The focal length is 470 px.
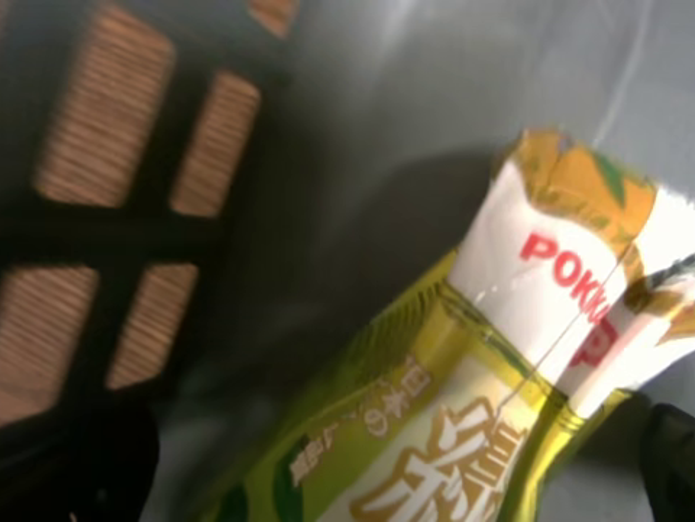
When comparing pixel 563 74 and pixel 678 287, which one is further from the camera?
pixel 563 74

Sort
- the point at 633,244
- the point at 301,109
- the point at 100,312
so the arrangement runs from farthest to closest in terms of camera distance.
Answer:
the point at 301,109 → the point at 100,312 → the point at 633,244

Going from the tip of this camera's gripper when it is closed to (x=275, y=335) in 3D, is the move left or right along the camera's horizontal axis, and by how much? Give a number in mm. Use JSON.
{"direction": "left", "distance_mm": 25}

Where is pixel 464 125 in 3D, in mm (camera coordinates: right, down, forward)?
(25, -29, 100)

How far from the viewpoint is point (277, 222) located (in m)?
0.107

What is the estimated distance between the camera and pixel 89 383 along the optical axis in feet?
0.281

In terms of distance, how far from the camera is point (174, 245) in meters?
0.090

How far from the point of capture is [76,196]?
0.224ft

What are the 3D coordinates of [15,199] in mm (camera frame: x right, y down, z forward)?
(-41, -8, 62)

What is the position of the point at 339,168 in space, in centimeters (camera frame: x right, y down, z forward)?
(-0.2, -2.0, 10.5)

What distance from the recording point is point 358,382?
0.066 metres

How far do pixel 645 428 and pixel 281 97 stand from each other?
97mm

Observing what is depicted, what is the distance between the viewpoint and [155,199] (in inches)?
3.18

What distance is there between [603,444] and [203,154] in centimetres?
9.8

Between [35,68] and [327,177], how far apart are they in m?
0.058

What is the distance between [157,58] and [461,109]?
0.060 m

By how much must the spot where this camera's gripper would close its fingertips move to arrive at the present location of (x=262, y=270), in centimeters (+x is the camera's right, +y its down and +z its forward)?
(-2.7, -3.2, 1.3)

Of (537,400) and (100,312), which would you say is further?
(100,312)

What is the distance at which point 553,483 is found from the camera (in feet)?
0.322

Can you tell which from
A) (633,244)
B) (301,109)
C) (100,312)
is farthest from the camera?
(301,109)

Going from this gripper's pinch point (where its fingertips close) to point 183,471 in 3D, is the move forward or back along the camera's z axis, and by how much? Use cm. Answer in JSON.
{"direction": "forward", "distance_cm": 1.9}

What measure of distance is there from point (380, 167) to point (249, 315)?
0.145ft

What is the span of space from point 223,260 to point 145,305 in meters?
0.020

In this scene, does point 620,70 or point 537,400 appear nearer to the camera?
point 537,400

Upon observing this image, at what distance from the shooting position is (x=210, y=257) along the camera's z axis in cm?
10.0

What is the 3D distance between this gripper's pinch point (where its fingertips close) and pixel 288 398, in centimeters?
2.8

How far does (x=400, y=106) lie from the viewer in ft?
0.338
